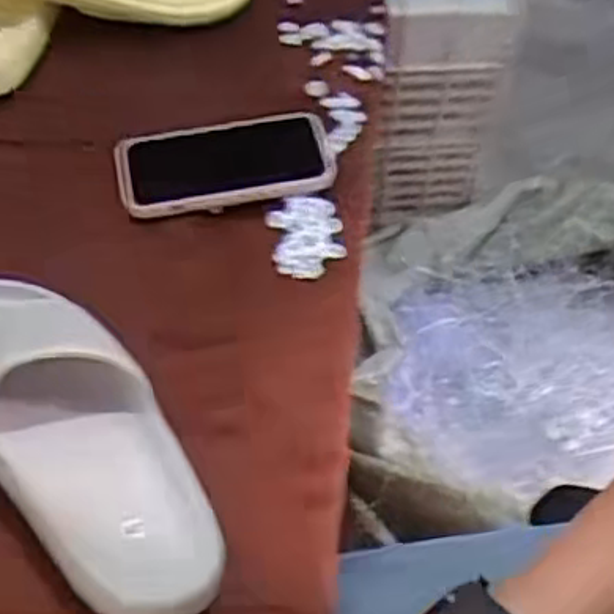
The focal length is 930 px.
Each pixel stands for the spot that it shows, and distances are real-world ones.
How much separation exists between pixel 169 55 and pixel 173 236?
20.8 cm

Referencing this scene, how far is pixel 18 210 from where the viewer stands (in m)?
0.683

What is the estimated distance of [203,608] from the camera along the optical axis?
46.8 centimetres

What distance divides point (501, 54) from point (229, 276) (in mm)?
568

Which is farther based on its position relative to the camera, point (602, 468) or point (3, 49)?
point (602, 468)

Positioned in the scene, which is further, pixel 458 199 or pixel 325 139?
pixel 458 199

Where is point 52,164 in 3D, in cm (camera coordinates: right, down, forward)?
(-18.8, -10.2, 70.7)

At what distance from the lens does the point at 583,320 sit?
3.502ft

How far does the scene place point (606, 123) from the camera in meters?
1.772

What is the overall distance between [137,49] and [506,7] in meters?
0.503

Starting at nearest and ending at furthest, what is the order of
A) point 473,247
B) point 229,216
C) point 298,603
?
point 298,603, point 229,216, point 473,247

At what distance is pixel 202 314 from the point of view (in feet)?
2.002

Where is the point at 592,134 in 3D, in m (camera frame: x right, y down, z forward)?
(0.524, -0.306, 1.783)

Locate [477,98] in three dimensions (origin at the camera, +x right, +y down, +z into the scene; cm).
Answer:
(19.3, -23.0, 110.4)

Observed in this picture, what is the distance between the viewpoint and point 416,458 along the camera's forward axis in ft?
2.837

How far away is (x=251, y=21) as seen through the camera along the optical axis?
0.821m

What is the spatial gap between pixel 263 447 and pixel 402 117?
626 mm

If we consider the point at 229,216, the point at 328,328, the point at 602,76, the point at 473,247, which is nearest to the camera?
the point at 328,328

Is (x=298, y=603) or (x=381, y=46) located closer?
(x=298, y=603)

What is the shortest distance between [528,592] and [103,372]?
276 mm

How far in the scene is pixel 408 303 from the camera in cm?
99.4

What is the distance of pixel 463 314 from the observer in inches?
40.78

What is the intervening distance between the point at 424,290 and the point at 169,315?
1.557 ft
